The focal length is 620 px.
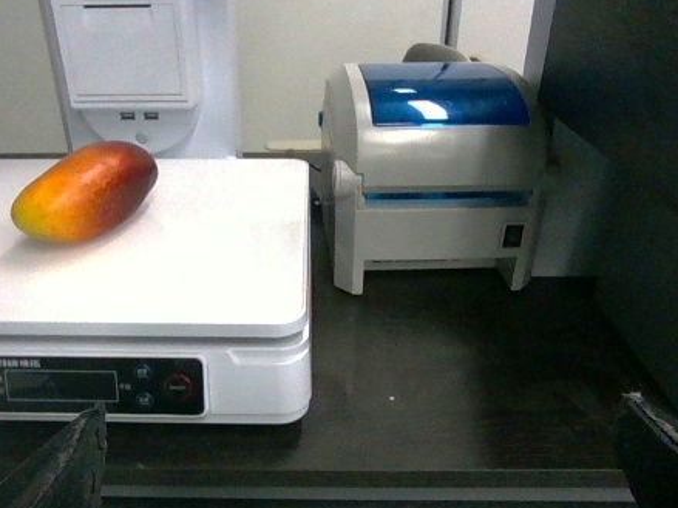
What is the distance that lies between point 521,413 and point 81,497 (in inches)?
15.11

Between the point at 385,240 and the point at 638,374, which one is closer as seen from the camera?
the point at 638,374

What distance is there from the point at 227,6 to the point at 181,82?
0.098 meters

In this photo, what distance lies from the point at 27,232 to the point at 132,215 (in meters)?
0.089

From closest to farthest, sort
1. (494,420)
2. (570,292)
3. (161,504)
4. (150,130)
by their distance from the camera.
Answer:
(161,504) → (494,420) → (570,292) → (150,130)

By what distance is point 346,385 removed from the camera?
44.5 centimetres

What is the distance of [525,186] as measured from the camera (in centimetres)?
52.0

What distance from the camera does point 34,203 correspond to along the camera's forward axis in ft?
1.302

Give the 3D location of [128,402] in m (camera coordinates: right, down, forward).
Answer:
(-0.124, 0.088, 0.357)

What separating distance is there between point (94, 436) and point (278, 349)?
0.275 metres

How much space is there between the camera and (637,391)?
17.89 inches

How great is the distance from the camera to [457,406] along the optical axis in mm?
429

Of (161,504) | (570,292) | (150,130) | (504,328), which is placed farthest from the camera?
(150,130)

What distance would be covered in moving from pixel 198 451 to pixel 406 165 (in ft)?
0.876

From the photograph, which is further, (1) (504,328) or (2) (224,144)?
(2) (224,144)

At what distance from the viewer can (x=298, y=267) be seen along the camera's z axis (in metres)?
0.414

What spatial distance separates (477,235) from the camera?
53.6cm

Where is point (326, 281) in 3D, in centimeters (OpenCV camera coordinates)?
(-1.2, 2.6, 58.1)

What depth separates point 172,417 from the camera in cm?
36.3

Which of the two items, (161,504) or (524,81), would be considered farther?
(524,81)

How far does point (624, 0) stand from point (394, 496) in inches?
12.69

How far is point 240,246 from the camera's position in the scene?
17.25 inches

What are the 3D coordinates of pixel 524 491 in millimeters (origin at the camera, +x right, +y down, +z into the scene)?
(114, 148, 388)
